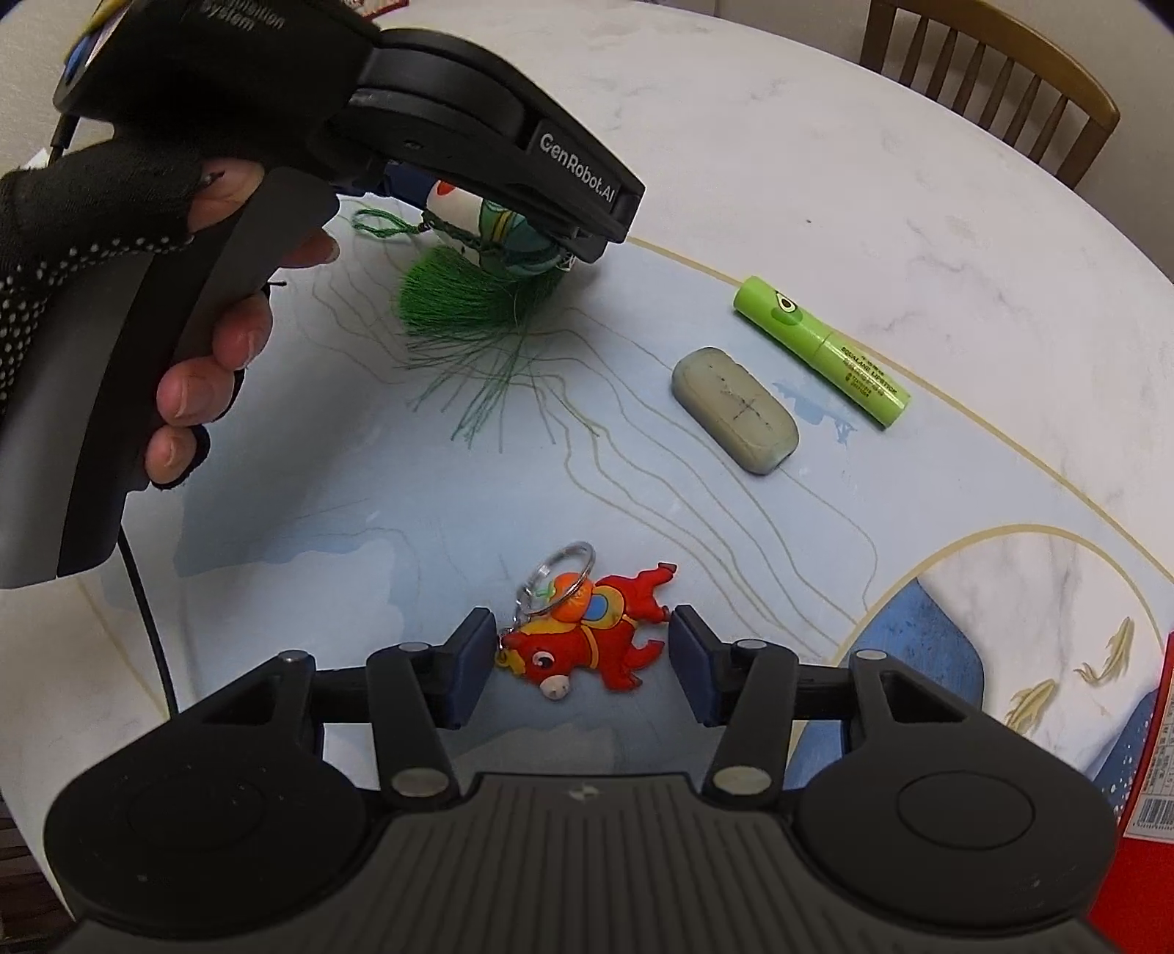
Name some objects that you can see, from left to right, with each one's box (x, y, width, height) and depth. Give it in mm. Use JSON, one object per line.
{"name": "red horse keychain", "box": [497, 542, 180, 158], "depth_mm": 169}
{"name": "grey soap bar", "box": [671, 348, 128, 127], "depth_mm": 179}
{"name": "green lip balm tube", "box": [734, 277, 176, 150], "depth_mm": 188}

